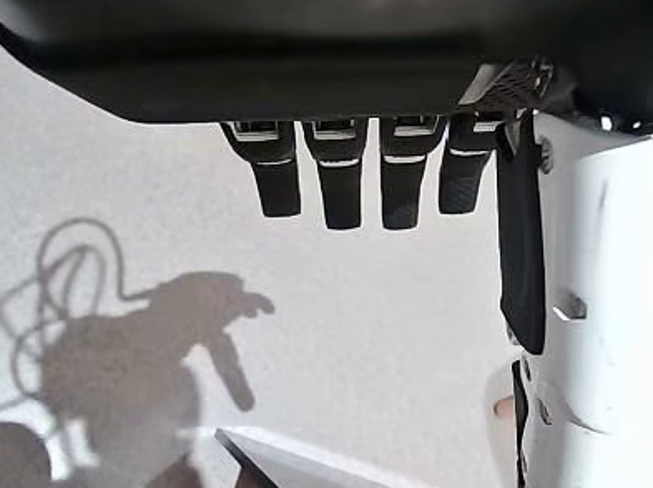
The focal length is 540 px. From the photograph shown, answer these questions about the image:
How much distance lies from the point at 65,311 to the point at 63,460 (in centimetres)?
14.4

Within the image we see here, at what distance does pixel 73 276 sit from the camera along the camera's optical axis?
581 millimetres

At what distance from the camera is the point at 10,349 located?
1.766 feet

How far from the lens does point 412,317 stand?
73.7 cm

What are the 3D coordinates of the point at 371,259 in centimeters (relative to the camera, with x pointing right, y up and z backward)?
(6.3, -2.2, -74.3)

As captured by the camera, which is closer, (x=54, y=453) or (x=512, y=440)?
(x=54, y=453)

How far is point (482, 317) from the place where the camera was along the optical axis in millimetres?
790

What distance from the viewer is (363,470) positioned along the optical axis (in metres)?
0.632

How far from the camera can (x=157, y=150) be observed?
0.666 m

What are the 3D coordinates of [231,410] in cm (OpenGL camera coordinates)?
(-10.3, -18.4, -59.6)

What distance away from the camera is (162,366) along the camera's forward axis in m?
0.584

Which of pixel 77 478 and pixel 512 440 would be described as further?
pixel 512 440

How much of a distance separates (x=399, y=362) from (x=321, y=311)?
128 mm

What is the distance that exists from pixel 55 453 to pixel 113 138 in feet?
1.128

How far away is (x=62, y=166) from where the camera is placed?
615 millimetres

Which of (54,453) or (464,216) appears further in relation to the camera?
(464,216)

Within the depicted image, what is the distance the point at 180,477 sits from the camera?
0.554 meters

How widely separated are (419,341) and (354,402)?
0.437ft

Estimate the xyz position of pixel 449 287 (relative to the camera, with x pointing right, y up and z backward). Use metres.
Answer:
(0.183, -0.066, -0.784)

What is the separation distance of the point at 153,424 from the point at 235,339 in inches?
4.77

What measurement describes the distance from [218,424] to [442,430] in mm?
295
